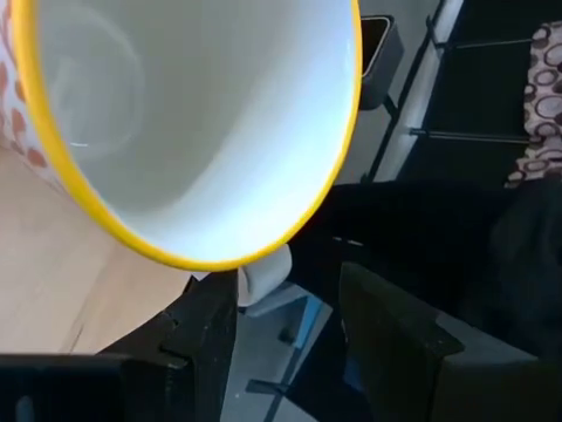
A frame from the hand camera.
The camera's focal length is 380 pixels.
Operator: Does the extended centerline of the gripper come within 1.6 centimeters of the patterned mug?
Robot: no
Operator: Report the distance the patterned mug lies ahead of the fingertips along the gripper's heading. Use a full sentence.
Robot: Along the gripper's pointing direction, the patterned mug lies ahead of the fingertips by 2.6 centimeters.
